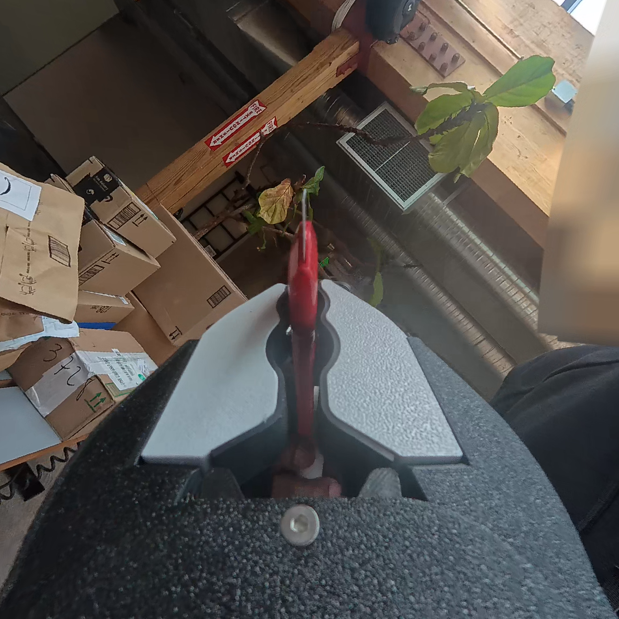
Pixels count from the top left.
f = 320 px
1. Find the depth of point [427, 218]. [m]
2.403m
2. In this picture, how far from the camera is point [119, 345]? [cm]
87.5cm
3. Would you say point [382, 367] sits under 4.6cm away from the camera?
No
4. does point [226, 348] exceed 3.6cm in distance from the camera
Yes
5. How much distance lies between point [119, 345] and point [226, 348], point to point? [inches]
37.0in
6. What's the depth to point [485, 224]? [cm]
240.0cm
